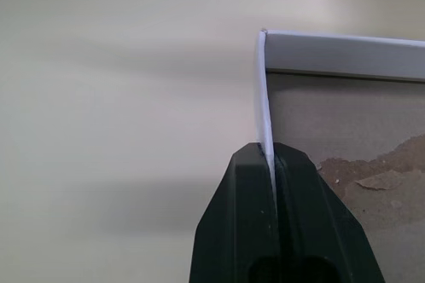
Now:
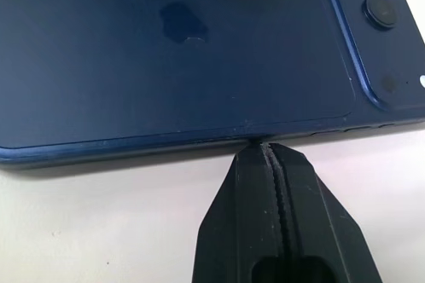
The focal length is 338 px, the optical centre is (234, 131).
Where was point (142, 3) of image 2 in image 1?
out of view
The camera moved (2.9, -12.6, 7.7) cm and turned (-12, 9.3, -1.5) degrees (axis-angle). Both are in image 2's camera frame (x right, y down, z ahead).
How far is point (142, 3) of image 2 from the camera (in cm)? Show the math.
In image 1: out of view, so can't triangulate
Depth by eye ≈ 9.5 cm
